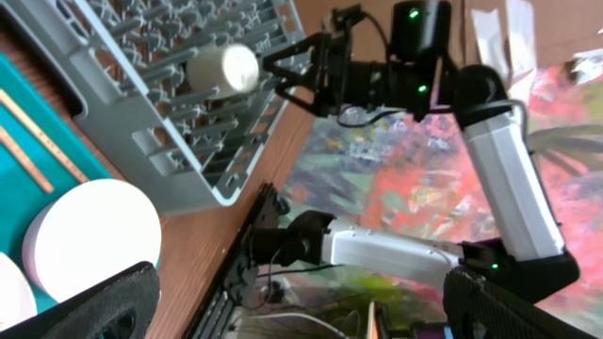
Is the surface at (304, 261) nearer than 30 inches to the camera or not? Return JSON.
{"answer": true}
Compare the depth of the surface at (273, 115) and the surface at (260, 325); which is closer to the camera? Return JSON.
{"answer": "surface at (273, 115)"}
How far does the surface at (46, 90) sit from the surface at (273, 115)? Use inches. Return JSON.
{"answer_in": 12.0}
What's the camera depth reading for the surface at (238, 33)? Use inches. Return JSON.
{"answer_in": 22.8}
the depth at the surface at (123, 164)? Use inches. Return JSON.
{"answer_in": 13.7}
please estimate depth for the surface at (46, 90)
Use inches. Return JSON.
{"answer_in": 11.8}
